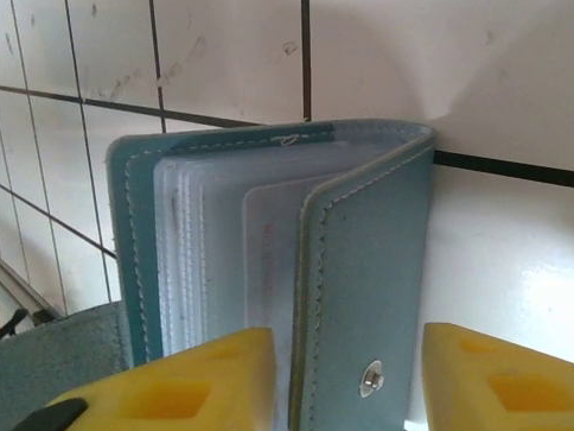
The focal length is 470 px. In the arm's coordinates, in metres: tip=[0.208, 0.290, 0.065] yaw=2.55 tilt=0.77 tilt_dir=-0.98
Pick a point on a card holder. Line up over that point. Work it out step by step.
Card holder: pixel (368, 280)
Where the gripper would land: (474, 268)
Offset right in the picture ≈ -0.007 m
Offset up in the picture ≈ 0.007 m (measured parallel to the ground, though from here the point appears below the landing spot)
Picture right, in the arm's axes = (cos(yaw), sin(yaw)) = (cos(2.55), sin(2.55)) = (-0.830, 0.558)
Picture up, in the arm's axes = (-sin(yaw), cos(yaw)) = (-0.558, -0.830)
Move = offset right * picture right + offset up * picture up = -0.007 * (-0.830, 0.558) + 0.007 * (-0.558, -0.830) = (0.002, -0.010) m
New position = tip + move = (0.208, 0.290) + (0.002, -0.010) = (0.210, 0.280) m
Distance to move = sqrt(0.002^2 + (-0.010)^2) = 0.010 m
Lined up already (within 0.02 m)? 0.010 < 0.02, so yes
